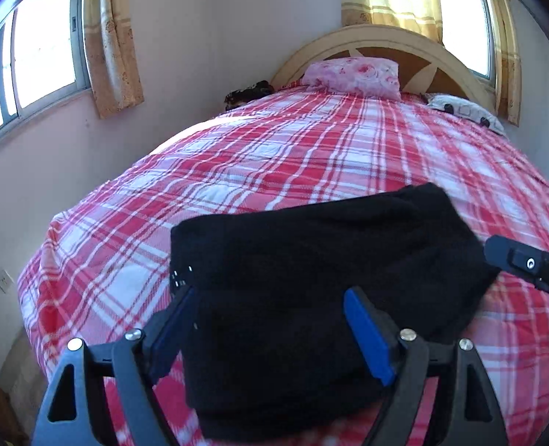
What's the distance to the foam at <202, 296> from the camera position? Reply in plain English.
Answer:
I'd need a view that shows the foam, and this one doesn't.
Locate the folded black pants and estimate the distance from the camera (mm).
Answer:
<324, 284>, 139 mm
